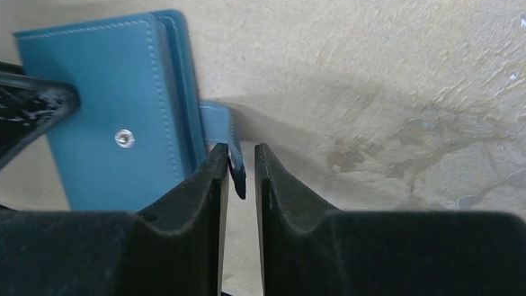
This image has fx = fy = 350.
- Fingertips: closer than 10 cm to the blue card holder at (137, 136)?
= yes
